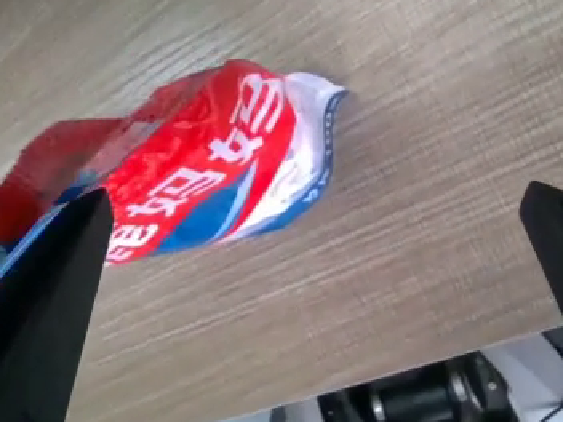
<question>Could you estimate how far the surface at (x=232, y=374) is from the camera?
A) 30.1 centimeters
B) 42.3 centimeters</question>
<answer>A</answer>
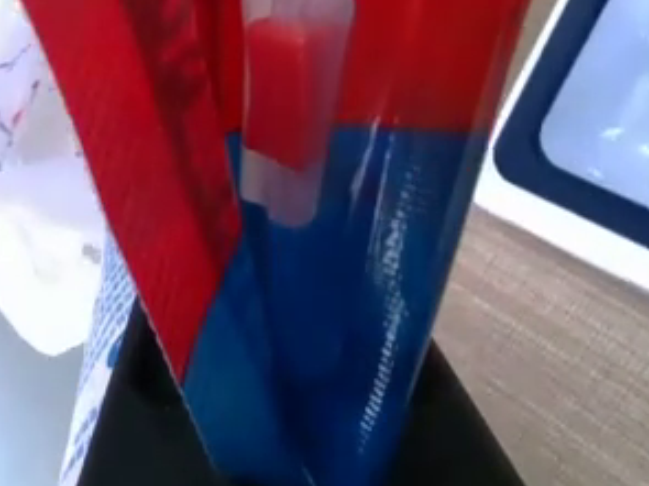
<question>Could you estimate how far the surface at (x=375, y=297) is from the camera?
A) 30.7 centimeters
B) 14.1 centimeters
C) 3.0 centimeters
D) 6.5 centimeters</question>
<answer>D</answer>
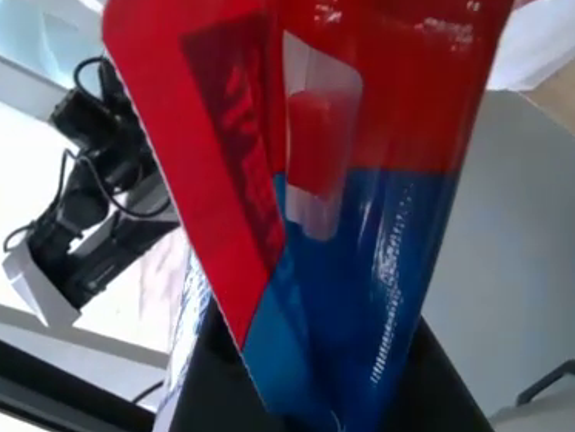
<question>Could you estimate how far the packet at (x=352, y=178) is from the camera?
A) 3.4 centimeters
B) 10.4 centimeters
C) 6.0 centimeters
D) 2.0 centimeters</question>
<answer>C</answer>
